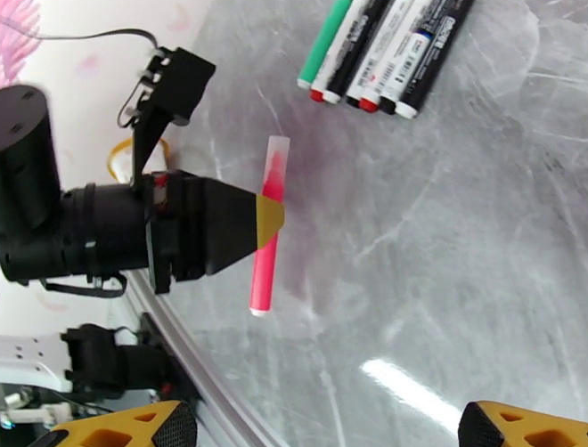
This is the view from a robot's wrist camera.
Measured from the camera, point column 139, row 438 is 7 cm away.
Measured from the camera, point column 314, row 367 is 28 cm away.
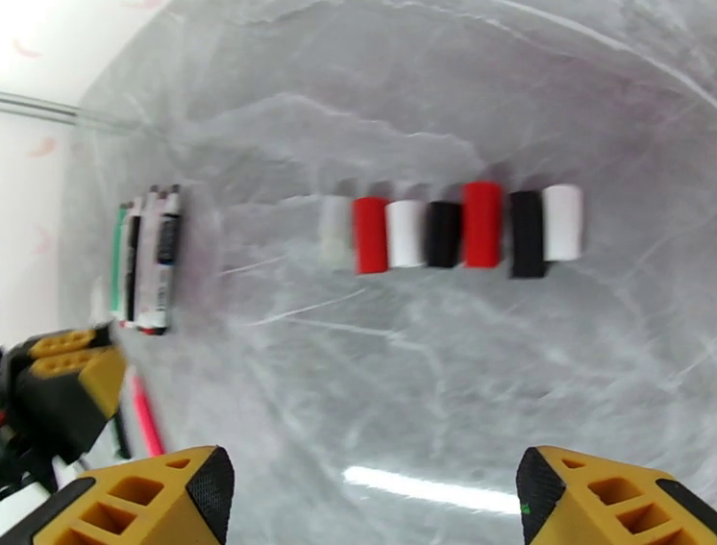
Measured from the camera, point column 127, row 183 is 40 cm away.
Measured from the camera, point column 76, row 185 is 55 cm away.
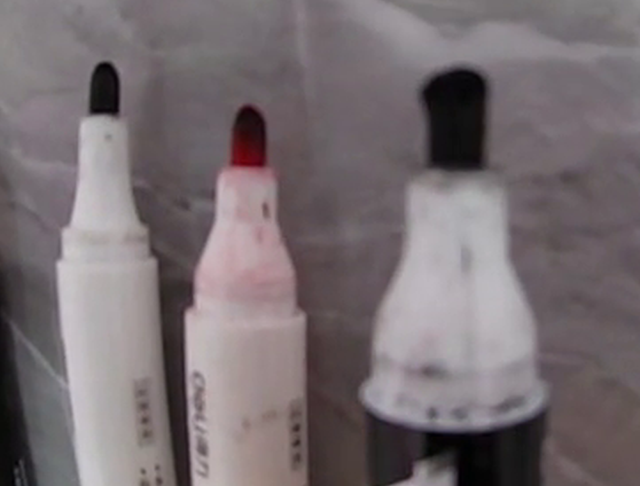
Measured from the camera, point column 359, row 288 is 10 cm away.
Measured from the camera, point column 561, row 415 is 9 cm away.
